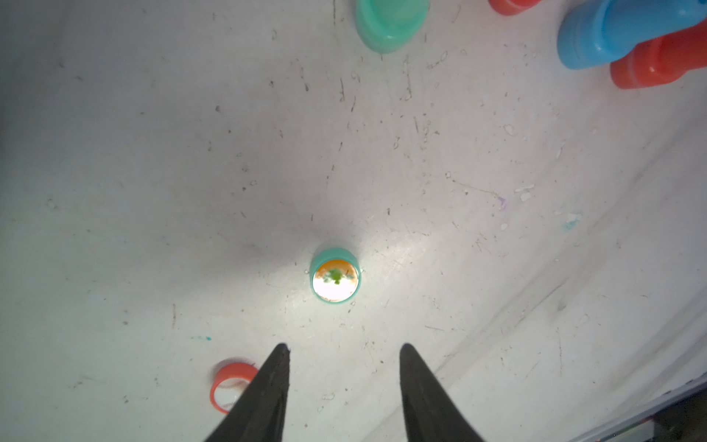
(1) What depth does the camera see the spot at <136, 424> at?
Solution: 14 centimeters
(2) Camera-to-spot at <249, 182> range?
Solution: 11 centimeters
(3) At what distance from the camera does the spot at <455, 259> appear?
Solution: 14 centimeters
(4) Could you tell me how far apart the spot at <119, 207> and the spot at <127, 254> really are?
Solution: 2 centimeters
